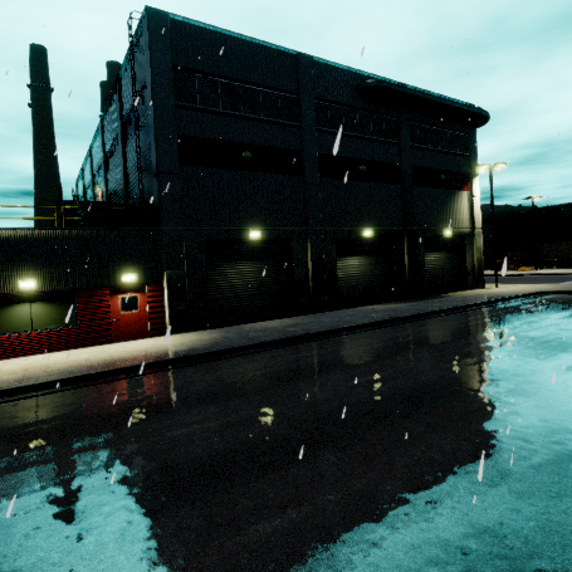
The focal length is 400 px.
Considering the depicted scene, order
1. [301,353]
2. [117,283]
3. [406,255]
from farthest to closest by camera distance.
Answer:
[406,255], [117,283], [301,353]

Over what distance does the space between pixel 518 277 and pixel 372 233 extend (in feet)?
98.8

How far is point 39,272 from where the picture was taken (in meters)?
16.9

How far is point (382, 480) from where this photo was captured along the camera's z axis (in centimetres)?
575

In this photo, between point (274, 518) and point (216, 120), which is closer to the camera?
point (274, 518)

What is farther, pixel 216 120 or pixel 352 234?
pixel 352 234

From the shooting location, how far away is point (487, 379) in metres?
9.71

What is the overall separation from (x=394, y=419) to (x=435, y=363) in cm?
430

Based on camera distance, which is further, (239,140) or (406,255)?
(406,255)

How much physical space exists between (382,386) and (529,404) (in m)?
3.27

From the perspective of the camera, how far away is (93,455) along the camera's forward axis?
25.0 feet

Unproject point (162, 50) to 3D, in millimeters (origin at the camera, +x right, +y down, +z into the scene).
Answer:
(-5568, -10896, 18732)

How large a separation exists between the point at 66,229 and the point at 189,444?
42.3 ft

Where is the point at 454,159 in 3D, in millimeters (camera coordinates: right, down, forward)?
(13192, -9951, 29687)

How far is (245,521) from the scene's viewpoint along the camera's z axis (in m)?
5.23

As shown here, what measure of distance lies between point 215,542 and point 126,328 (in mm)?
15025

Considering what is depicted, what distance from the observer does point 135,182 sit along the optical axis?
78.8ft

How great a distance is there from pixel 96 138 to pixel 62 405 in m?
32.0

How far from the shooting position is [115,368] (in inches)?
516

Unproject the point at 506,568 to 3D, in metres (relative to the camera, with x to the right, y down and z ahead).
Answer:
(2.21, 2.80, 3.93)

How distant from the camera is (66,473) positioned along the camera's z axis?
23.2 feet

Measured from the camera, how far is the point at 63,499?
625 cm

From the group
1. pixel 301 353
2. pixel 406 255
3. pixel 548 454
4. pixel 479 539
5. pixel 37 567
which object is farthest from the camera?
pixel 406 255
